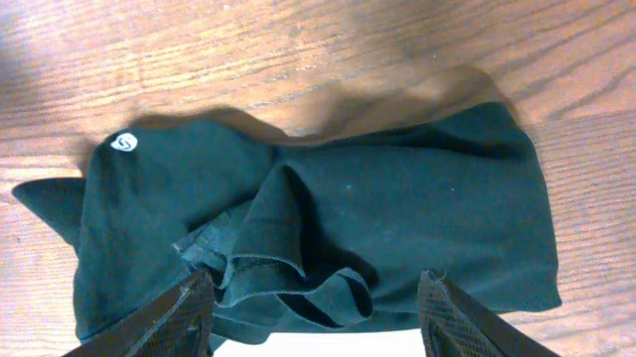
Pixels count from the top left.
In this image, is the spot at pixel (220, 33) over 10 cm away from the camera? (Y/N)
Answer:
Y
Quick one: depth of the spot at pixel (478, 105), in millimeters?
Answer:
Roughly 232 mm.
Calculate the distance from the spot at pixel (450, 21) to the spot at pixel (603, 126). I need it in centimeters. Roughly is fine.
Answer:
The distance is about 13 cm.
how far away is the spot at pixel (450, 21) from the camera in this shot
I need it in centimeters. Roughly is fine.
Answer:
Estimated at 23 cm.
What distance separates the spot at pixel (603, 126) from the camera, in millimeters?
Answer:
Depth: 221 mm.
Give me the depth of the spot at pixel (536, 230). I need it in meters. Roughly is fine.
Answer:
Close to 0.21 m.
